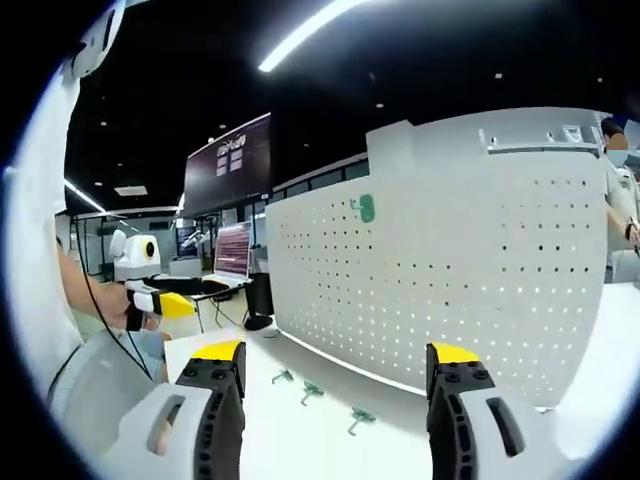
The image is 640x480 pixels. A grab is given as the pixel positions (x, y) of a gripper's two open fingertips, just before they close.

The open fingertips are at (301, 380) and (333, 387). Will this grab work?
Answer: No

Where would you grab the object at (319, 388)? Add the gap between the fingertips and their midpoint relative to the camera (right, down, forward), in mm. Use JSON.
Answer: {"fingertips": [[298, 385], [330, 392]], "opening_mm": 66, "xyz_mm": [-32, 262, 324]}

